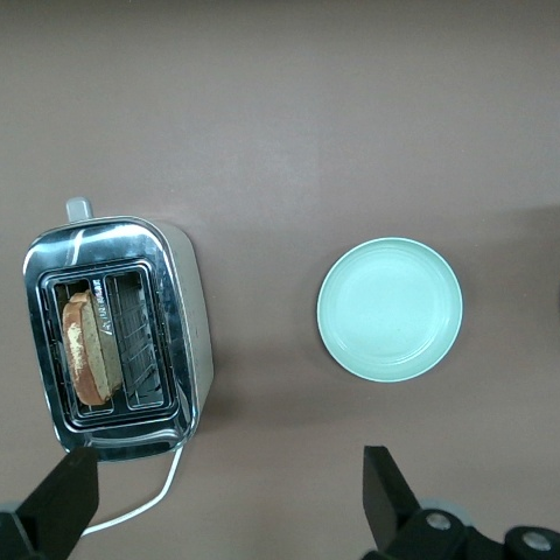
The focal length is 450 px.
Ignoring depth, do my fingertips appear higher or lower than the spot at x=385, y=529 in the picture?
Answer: higher
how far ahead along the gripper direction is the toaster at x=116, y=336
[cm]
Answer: 29.3 cm
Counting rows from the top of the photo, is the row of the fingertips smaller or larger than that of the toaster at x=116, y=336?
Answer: larger
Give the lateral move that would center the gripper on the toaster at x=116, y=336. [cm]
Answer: 13.7 cm left
